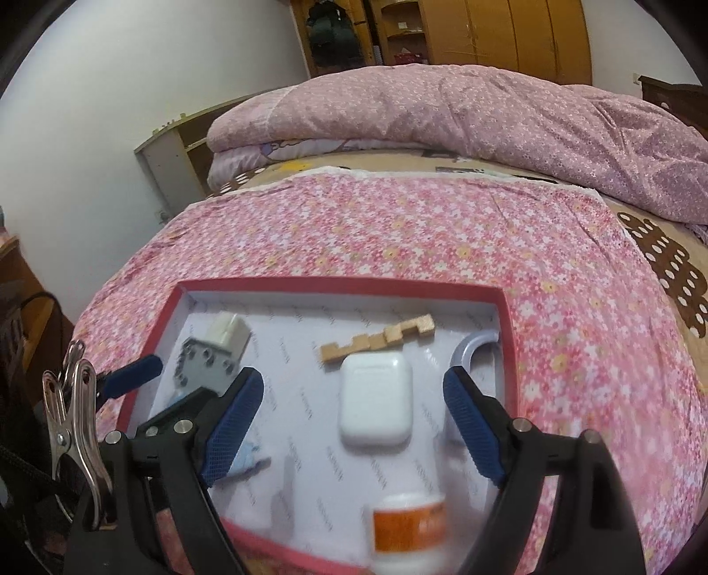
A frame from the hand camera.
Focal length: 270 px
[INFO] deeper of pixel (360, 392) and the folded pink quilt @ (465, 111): folded pink quilt @ (465, 111)
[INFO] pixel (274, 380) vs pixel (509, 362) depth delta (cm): 5.0
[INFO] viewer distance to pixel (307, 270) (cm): 25.8
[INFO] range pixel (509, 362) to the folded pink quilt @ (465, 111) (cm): 52.8
